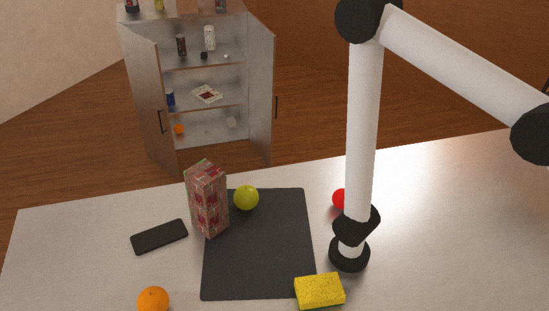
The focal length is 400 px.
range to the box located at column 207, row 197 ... 98.2 centimeters
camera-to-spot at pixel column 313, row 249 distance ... 107.1 centimeters
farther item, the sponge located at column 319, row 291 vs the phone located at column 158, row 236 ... the phone
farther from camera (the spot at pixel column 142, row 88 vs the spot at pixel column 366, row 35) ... the spot at pixel column 142, row 88
